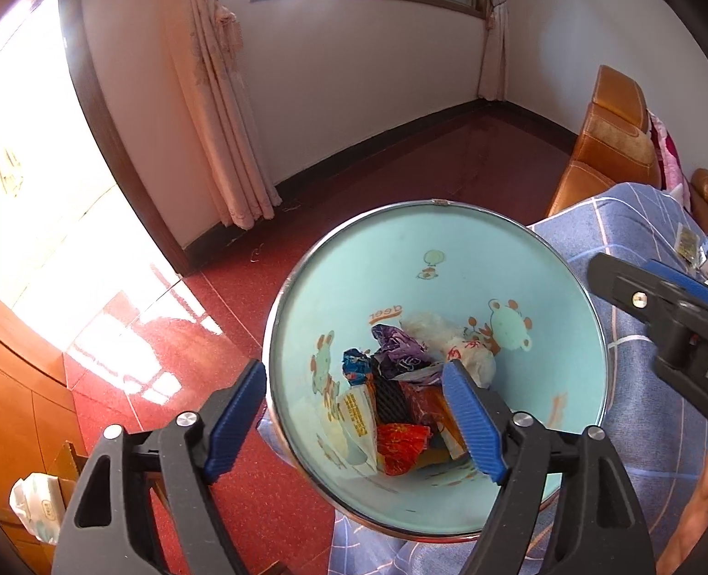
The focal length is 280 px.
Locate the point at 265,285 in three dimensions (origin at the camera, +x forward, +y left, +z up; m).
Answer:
(0.918, 0.297, 0.008)

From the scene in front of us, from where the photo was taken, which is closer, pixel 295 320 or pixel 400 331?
pixel 295 320

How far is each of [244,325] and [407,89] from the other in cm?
142.3

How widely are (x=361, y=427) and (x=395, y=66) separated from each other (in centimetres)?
150.0

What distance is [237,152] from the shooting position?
0.716 m

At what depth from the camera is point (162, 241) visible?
0.806 meters

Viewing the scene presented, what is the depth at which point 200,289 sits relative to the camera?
3.007ft

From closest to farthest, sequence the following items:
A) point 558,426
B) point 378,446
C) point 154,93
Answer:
point 558,426 < point 378,446 < point 154,93

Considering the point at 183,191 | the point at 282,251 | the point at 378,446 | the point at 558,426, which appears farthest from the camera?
the point at 282,251

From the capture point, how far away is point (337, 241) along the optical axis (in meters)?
0.188

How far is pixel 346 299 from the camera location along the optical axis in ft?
0.776

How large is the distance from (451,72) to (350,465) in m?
2.083

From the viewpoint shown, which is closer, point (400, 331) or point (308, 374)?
point (308, 374)

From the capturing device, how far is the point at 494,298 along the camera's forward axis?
0.820ft

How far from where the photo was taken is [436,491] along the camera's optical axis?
17.4 cm

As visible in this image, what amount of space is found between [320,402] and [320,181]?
1.161 meters

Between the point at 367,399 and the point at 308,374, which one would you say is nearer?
the point at 308,374

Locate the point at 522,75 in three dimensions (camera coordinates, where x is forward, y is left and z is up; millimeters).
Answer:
(1544, -1411, 1787)

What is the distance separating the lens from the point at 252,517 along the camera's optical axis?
0.498 meters

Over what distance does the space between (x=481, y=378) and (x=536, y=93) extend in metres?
2.615

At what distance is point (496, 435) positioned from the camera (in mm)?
63

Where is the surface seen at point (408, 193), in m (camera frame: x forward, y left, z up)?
(1.204, -0.246, 0.421)

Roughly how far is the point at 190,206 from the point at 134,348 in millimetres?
554
